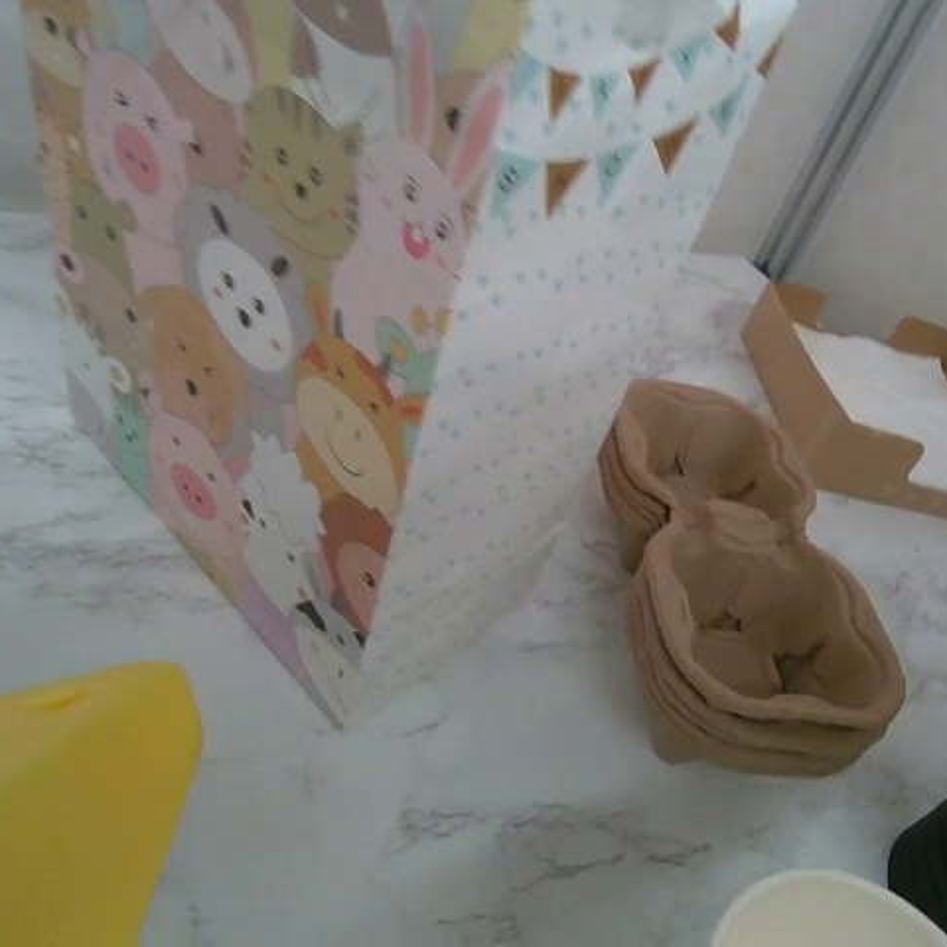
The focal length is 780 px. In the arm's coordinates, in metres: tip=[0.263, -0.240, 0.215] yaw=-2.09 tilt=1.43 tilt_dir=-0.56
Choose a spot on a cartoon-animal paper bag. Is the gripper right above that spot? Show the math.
Cartoon-animal paper bag: at (310, 196)
Spot straight below the gripper: below the image
Gap right in the image ≈ -0.075 m
Gap up in the image ≈ 0.146 m
Image right, in the arm's axes = (cos(yaw), sin(yaw)) = (cos(-2.09), sin(-2.09)) = (-0.496, -0.868)
Image up, in the arm's axes = (-sin(yaw), cos(yaw)) = (0.868, -0.496)
Move = gap right · image right + gap up · image up = -0.075 · (-0.496, -0.868) + 0.146 · (0.868, -0.496) = (0.164, -0.007) m
New position = tip + move = (0.263, -0.240) + (0.164, -0.007) = (0.427, -0.247) m
Length of the move = √(0.164² + (-0.007)²) = 0.164 m
Lined up (within 0.02 m)? 0.164 ≥ 0.02, so no
